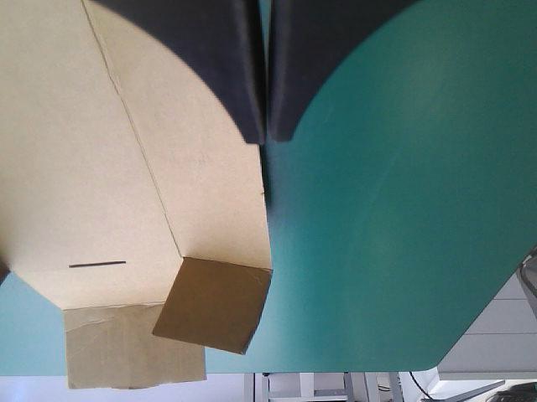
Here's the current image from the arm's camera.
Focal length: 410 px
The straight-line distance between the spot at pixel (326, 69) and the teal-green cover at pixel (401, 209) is 34 centimetres.
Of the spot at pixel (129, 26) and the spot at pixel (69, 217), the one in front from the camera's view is the spot at pixel (129, 26).
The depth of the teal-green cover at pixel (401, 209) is 40 centimetres.
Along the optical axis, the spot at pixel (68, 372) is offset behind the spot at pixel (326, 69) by 45 centimetres.
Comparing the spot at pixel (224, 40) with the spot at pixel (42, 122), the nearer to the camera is the spot at pixel (224, 40).
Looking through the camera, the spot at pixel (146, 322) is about 52 centimetres away.
